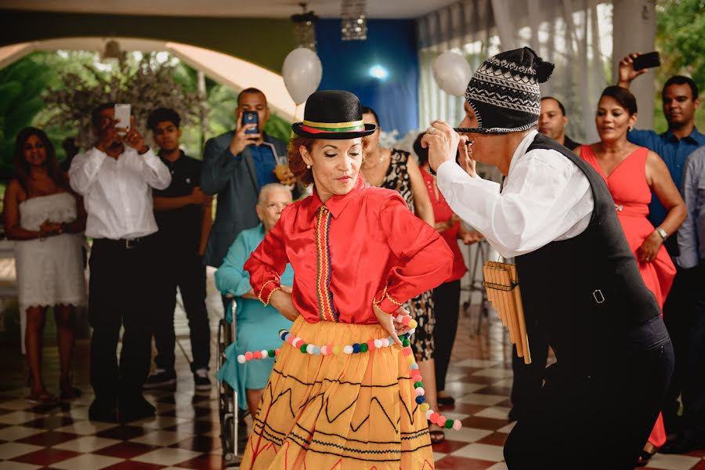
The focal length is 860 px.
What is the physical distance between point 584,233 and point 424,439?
2.50 feet

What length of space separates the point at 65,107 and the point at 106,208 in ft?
10.2

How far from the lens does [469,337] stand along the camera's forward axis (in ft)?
24.8

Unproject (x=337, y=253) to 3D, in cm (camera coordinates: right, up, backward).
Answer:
(-4, -5, -245)

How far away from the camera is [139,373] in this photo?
5.01 metres

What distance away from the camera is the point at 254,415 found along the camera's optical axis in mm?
4090

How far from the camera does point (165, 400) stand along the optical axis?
5520mm

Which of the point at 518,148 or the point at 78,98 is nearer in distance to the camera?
the point at 518,148

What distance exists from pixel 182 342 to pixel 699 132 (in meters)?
4.90

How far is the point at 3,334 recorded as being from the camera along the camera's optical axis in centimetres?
811

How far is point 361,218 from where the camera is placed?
2.45 meters

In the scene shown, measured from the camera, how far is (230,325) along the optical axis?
4.34m

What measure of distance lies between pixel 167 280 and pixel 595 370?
3.77 metres

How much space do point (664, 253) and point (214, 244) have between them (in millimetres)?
2451

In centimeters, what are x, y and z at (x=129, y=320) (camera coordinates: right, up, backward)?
(-130, -50, -498)

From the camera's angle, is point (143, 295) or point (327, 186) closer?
point (327, 186)

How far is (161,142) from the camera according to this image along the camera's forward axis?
5840mm

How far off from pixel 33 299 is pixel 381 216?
3.79 m

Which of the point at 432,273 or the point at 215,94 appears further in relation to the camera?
the point at 215,94

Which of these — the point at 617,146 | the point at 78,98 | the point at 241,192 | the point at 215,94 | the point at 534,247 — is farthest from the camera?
the point at 215,94

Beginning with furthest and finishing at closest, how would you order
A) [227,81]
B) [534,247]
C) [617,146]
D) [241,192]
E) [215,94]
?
1. [215,94]
2. [227,81]
3. [241,192]
4. [617,146]
5. [534,247]

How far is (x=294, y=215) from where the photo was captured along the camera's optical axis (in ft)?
8.59

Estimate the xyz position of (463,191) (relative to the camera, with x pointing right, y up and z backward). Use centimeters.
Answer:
(27, 11, -209)
